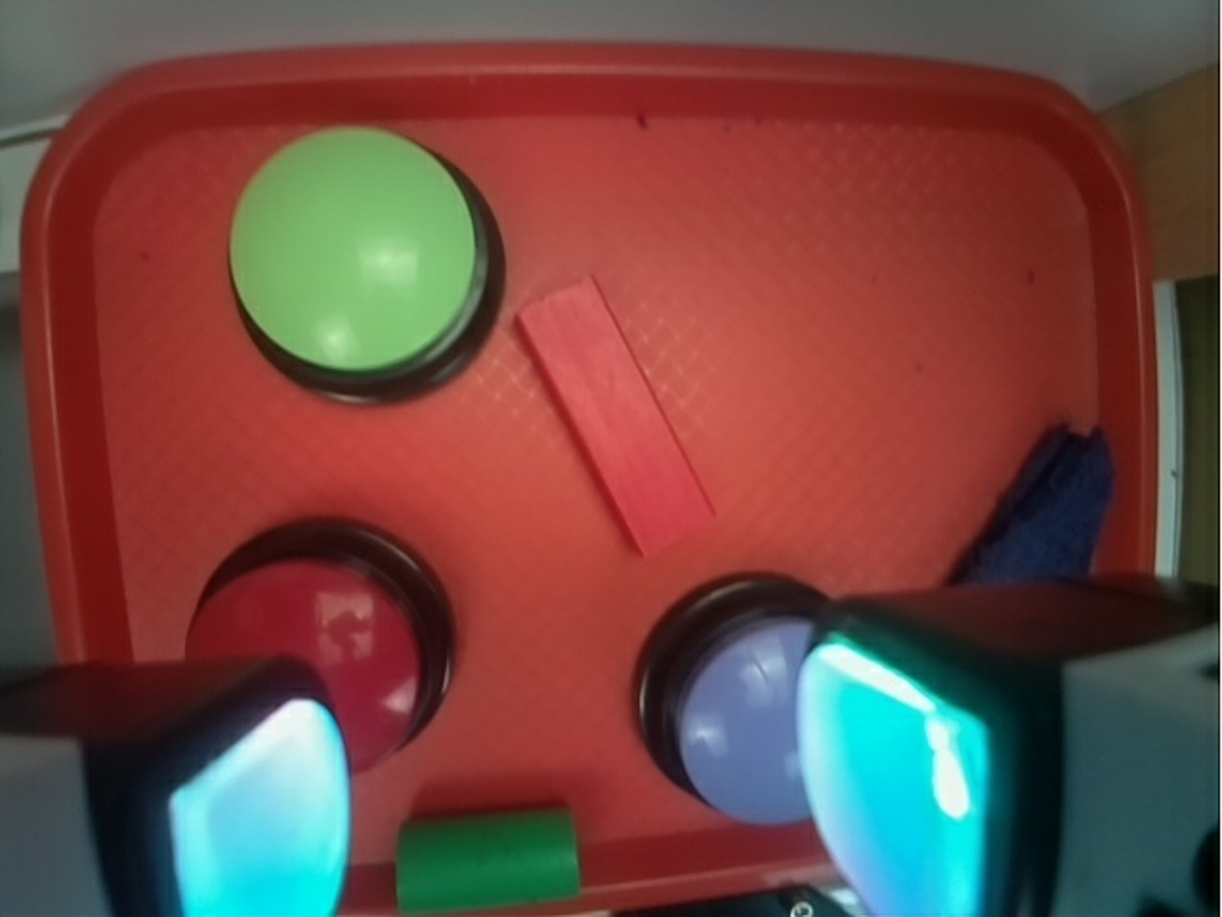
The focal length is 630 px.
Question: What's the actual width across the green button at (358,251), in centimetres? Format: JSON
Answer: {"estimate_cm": 6.9}

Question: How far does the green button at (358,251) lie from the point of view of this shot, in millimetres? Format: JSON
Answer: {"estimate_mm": 172}

